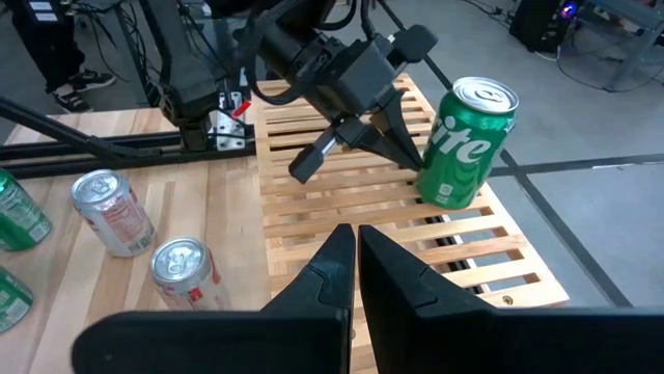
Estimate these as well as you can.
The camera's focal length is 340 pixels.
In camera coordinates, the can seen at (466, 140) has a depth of 29 cm.
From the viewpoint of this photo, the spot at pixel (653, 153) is 212 cm away.
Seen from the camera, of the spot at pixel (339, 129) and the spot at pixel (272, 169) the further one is the spot at pixel (272, 169).
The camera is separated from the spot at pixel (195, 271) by 34 cm.
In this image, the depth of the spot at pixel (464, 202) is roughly 34 cm.
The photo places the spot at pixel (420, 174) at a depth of 36 cm.
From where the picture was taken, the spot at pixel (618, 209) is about 177 cm away.
